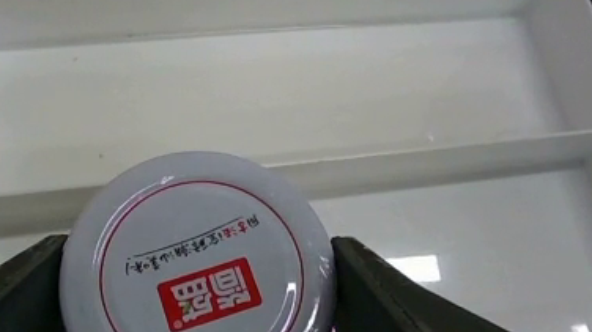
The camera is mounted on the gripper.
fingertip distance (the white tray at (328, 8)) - 165 mm
